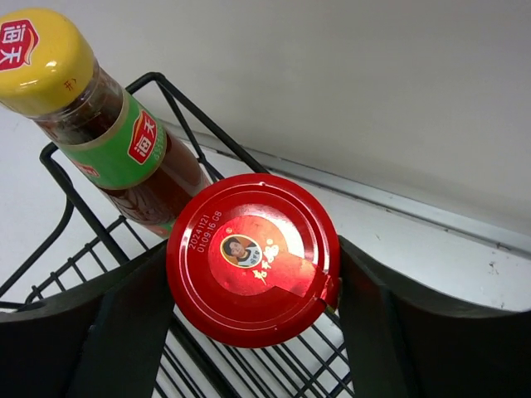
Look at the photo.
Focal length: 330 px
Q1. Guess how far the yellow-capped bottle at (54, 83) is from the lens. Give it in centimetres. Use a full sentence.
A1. The z-distance from the camera to the yellow-capped bottle at (54, 83) is 9.5 centimetres.

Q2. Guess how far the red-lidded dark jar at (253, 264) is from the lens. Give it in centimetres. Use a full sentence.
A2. The z-distance from the camera to the red-lidded dark jar at (253, 264) is 11.5 centimetres.

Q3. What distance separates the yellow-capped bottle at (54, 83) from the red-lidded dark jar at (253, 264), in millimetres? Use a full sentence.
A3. The Euclidean distance from the yellow-capped bottle at (54, 83) to the red-lidded dark jar at (253, 264) measures 83 millimetres.

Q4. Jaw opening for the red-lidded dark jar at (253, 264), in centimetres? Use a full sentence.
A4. The real width of the red-lidded dark jar at (253, 264) is roughly 6.2 centimetres.

